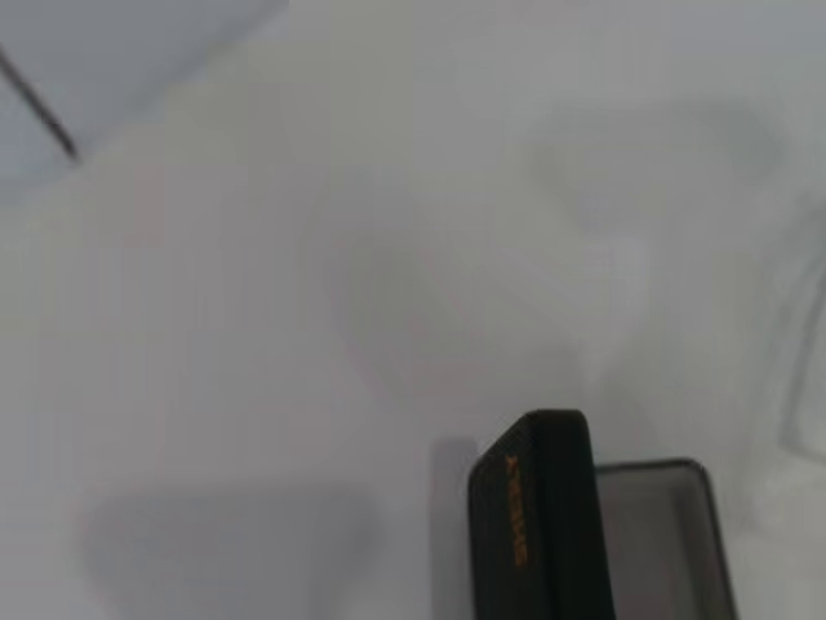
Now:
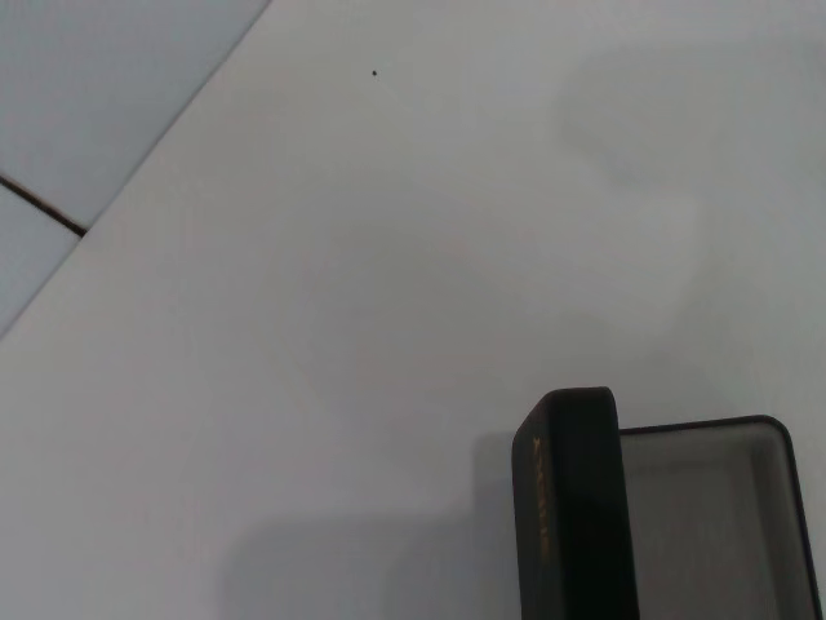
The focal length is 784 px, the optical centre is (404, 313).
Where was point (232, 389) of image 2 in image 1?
[184, 350]
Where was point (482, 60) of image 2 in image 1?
[478, 108]
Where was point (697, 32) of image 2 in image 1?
[668, 135]
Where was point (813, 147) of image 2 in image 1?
[740, 260]
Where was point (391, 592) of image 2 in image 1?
[289, 564]
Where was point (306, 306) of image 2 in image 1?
[269, 290]
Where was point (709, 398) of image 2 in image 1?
[603, 453]
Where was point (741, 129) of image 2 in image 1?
[684, 229]
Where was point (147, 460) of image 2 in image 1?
[88, 397]
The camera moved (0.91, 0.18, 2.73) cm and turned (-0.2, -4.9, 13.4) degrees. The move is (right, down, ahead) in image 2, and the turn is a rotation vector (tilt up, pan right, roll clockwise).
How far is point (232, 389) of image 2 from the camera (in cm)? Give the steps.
Match in image 1: (184, 350)
Lens distortion: small
With the camera's turn undone = (184, 350) rotated by (0.2, 4.9, -13.4) degrees = (268, 388)
Disparity in x = 268 - 232 = 36 px
Pixels from centre = 268 - 404 = -136 px
Depth = (focal length × move right - pixels from centre × move ahead) / disparity = (784 × 0.91 - (-136) × 2.73) / 36 = (713.44 - (-371.28)) / 36 = 1084.72 / 36 = 30.1 cm
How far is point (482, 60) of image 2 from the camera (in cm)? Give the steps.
Match in image 1: (478, 108)
Lens distortion: small
With the camera's turn undone = (478, 108) rotated by (0.2, 4.9, -13.4) degrees = (495, 84)
Disparity in y = 84 - 60 = 24 px
Pixels from centre = 84 - 313 = -229 px
Depth = (focal length × move down - pixels from centre × move ahead) / disparity = (784 × 0.18 - (-229) × 2.73) / 24 = (141.12 - (-625.17)) / 24 = 766.29 / 24 = 31.9 cm
